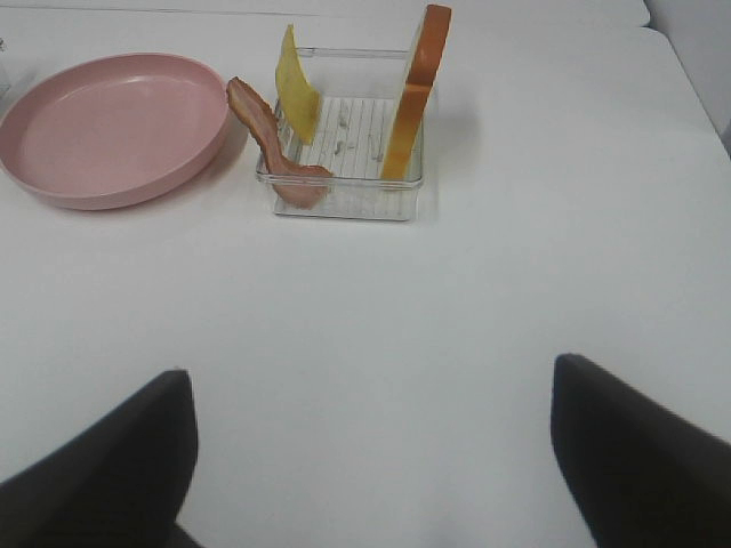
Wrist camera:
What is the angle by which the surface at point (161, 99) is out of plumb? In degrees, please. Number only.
86
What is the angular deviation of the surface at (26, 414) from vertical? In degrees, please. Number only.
90
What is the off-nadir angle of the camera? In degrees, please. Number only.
38
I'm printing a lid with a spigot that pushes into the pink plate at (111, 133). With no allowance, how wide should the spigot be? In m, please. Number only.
0.20
